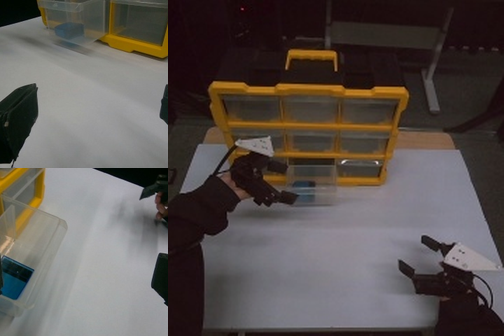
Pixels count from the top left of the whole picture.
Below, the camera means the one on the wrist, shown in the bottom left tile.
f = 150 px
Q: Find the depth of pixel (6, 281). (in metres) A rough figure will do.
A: 0.20 metres
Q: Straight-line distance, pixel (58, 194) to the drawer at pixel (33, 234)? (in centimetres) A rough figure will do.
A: 20 centimetres
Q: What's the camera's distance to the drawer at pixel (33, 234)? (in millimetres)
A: 231 millimetres
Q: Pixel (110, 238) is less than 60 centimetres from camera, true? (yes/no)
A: yes
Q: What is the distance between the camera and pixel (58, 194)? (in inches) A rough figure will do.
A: 15 inches
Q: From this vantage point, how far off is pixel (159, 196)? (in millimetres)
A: 377 millimetres
